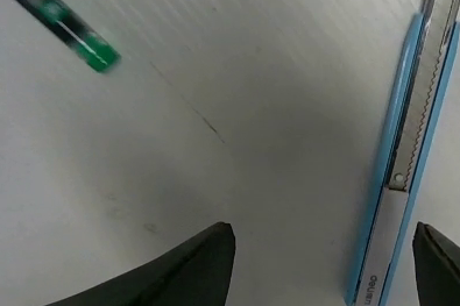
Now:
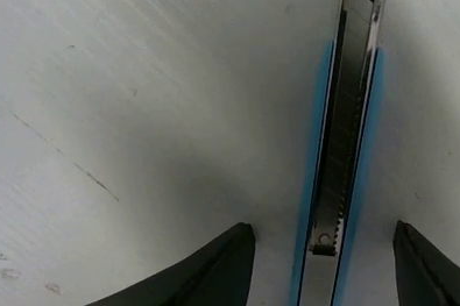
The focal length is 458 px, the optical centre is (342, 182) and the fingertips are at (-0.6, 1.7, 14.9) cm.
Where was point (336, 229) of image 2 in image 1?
[408, 169]
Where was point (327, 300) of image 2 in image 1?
[395, 234]
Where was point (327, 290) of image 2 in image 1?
[396, 224]
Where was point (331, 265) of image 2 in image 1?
[402, 200]
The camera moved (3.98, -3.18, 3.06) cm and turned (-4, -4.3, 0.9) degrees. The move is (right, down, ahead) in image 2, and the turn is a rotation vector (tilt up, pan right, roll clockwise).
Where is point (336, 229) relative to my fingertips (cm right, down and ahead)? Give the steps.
Match in image 1: (408, 169)
Lens distortion: small
Without the rotation = (408, 169) rotated by (4, 4.3, -0.9) degrees = (443, 135)
Disparity in x = 443 - 336 = 107 px
Pixels from centre = 443 - 342 = 101 px
Depth = (focal length * move right - pixels from centre * move ahead) / disparity = (458 * 3.98 - 101 * 3.06) / 107 = (1822.84 - 309.06) / 107 = 1513.78 / 107 = 14.1 cm
Right of the camera = (x - centre x) * depth / focal length = (336 - 342) * 14.1 / 458 = -0.2 cm
Down from the camera = (y - centre y) * depth / focal length = (229 - 182) * 14.1 / 458 = 1.4 cm
From the fingertips = (right, down, depth) - fingertips = (-0.2, 1.4, 14.1) - (-0.6, 1.7, 14.9) = (0.4, -0.3, -0.8) cm
Between the fingers? yes
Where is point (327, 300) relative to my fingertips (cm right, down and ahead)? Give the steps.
Match in image 1: (395, 234)
Lens distortion: small
Without the rotation = (395, 234) rotated by (4, 4.3, -0.9) degrees = (430, 201)
Disparity in x = 430 - 327 = 103 px
Pixels from centre = 430 - 342 = 88 px
Depth = (focal length * move right - pixels from centre * move ahead) / disparity = (458 * 3.98 - 88 * 3.06) / 103 = (1822.84 - 269.28) / 103 = 1553.56 / 103 = 15.1 cm
Right of the camera = (x - centre x) * depth / focal length = (327 - 342) * 15.1 / 458 = -0.5 cm
Down from the camera = (y - centre y) * depth / focal length = (300 - 182) * 15.1 / 458 = 3.9 cm
From the fingertips = (right, down, depth) - fingertips = (-0.5, 3.9, 15.1) - (-0.6, 1.7, 14.9) = (0.1, 2.2, 0.2) cm
Between the fingers? maybe
